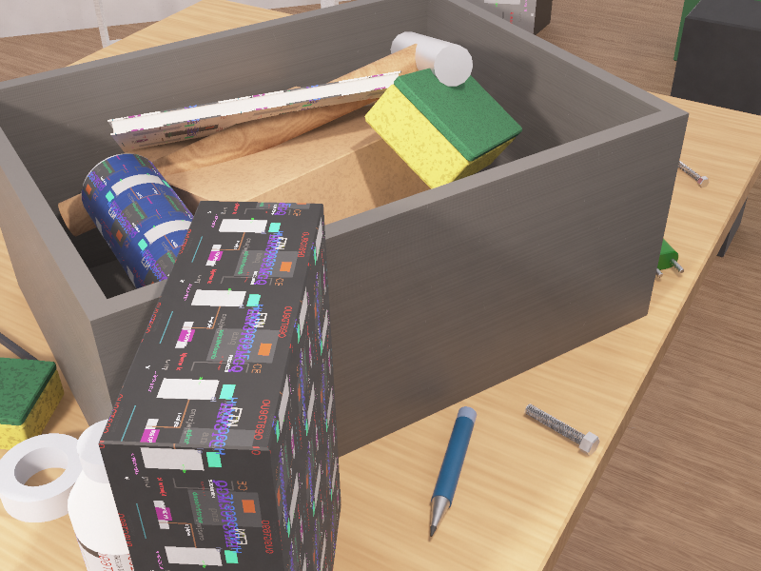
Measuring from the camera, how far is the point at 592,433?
1.939 feet

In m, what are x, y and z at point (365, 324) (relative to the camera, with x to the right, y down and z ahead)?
(-0.009, 0.023, 0.543)

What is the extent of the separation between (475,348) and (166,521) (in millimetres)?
313

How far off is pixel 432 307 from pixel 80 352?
0.208m

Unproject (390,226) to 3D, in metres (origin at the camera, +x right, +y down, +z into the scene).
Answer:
(0.006, -0.033, 0.512)

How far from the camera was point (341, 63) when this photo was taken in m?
0.786

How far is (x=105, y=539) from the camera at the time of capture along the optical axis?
1.443ft

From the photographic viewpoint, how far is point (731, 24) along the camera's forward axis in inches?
72.86

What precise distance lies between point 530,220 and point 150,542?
0.322 m

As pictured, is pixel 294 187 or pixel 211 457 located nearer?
pixel 211 457

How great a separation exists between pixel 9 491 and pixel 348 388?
21.2 cm

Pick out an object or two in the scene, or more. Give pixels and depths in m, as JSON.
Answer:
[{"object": "bolt", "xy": [694, 175], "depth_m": 0.858}, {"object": "box", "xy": [233, 402], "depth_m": 0.326}]

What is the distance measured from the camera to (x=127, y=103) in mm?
702

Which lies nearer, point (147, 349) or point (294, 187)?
point (147, 349)

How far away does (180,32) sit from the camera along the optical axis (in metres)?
1.170

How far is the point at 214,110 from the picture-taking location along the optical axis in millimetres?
575

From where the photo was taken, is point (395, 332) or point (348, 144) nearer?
point (395, 332)

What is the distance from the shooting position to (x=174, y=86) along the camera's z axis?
0.715 metres
